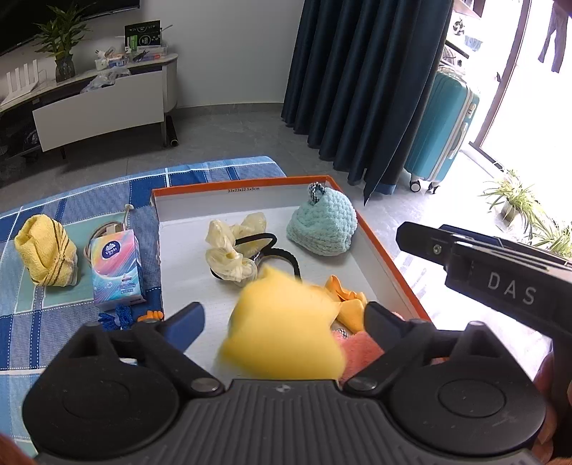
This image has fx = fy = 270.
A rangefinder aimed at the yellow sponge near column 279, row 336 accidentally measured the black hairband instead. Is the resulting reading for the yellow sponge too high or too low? too high
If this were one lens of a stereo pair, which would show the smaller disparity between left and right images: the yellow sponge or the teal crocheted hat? the teal crocheted hat
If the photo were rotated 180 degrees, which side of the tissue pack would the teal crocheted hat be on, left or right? left
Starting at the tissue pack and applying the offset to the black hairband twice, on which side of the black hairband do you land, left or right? right
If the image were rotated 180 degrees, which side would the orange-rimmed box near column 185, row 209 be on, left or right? right
